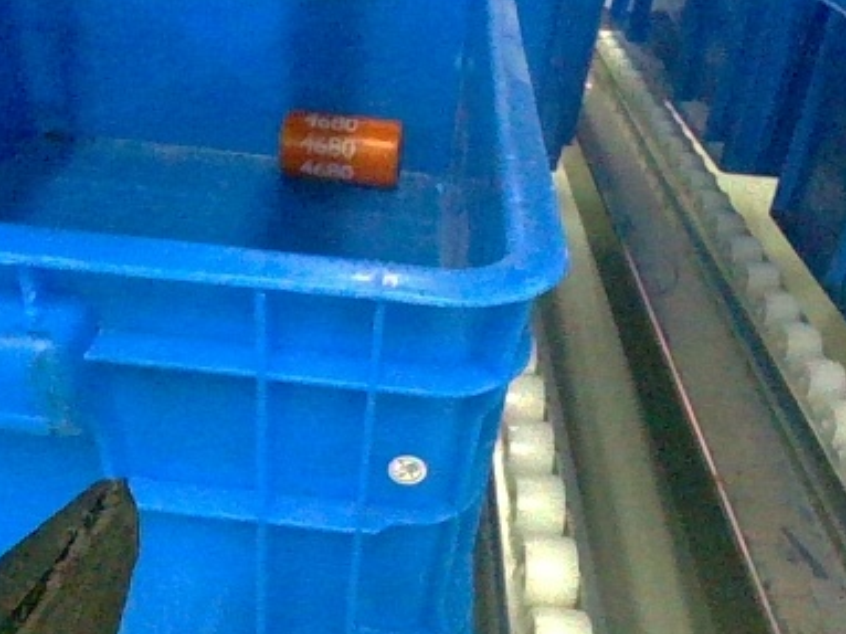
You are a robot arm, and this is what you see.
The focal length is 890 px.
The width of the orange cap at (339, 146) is 4.5 cm.
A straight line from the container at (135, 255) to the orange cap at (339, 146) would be 39.5 cm long.
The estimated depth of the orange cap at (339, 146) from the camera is 57.4 cm.
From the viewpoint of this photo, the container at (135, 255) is 19.1 cm away.
